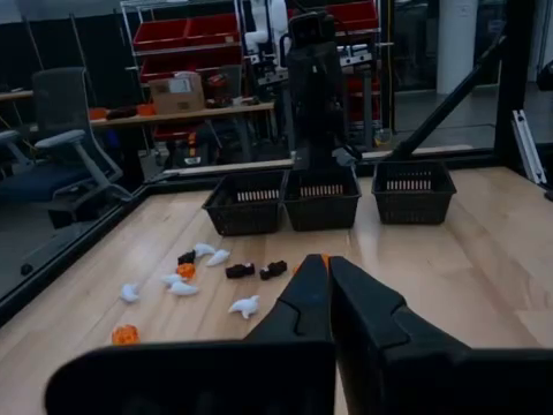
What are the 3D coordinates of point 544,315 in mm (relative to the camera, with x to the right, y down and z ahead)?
(244, 99, 317)

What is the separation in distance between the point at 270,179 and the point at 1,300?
0.40 meters

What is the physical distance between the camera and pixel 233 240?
1.797 ft

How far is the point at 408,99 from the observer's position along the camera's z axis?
429.4 centimetres

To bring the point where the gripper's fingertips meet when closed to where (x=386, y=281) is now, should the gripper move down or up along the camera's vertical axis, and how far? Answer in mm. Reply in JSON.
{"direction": "down", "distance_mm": 62}

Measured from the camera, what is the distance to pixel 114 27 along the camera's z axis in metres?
3.82

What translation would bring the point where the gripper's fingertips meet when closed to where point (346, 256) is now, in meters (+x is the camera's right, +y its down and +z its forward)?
(0.068, 0.041, 0.354)

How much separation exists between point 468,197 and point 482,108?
15.467ft

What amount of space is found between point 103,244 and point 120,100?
3.79 meters

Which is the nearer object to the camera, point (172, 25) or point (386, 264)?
point (386, 264)

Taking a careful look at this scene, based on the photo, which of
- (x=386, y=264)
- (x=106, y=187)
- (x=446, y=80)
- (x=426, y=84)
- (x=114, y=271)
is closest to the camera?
(x=386, y=264)

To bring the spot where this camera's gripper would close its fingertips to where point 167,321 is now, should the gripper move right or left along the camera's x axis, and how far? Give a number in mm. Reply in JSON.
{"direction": "left", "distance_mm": 130}

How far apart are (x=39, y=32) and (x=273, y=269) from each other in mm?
4531

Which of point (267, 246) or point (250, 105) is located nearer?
point (267, 246)

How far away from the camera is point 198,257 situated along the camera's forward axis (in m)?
0.51

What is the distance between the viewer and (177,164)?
101.26 inches

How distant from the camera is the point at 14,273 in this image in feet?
8.12

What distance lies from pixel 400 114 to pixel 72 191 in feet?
10.15

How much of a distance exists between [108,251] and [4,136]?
257.4cm

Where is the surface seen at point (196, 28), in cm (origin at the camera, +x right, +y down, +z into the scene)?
(-74.5, -168.3, 358.2)

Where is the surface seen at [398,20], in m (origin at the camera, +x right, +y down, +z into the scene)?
(1.367, -2.104, 4.085)

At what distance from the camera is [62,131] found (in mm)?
2447

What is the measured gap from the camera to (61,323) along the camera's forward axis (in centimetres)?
41.5

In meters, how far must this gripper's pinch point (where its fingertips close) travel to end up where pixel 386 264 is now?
0.35

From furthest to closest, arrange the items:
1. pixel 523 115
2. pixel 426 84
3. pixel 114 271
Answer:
1. pixel 426 84
2. pixel 523 115
3. pixel 114 271

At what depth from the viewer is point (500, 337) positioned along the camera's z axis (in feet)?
0.99

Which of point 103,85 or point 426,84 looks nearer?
point 103,85
